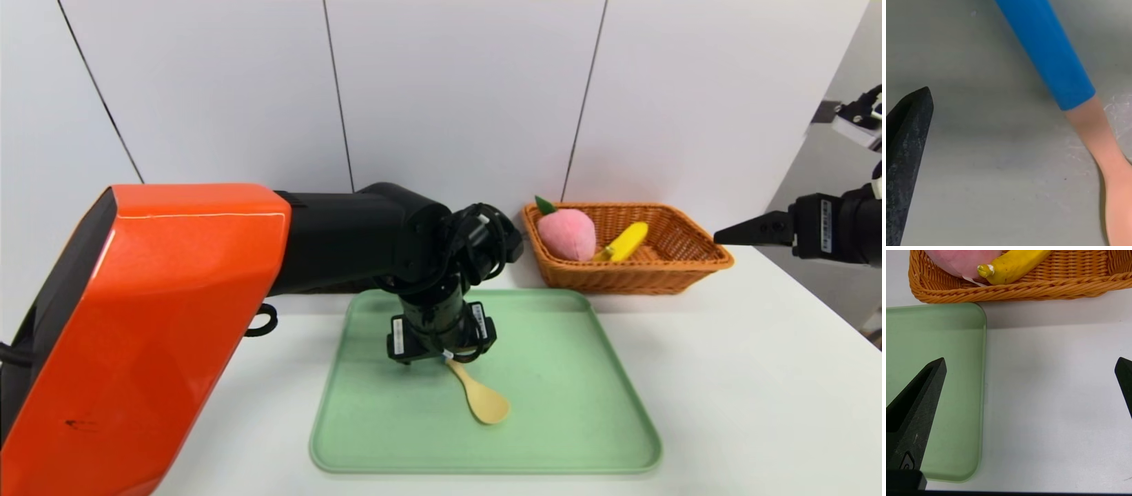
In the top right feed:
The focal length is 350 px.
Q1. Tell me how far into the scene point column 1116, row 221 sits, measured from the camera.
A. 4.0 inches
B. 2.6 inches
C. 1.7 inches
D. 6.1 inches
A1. D

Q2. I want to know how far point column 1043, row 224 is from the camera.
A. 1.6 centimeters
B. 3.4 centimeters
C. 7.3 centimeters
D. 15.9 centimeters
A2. D

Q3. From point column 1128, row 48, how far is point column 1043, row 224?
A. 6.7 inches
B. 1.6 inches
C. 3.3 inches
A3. C

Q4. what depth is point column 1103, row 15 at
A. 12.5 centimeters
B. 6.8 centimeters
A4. A

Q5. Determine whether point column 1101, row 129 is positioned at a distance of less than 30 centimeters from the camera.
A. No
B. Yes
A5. B

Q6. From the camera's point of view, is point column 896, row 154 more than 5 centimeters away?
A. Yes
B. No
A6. A

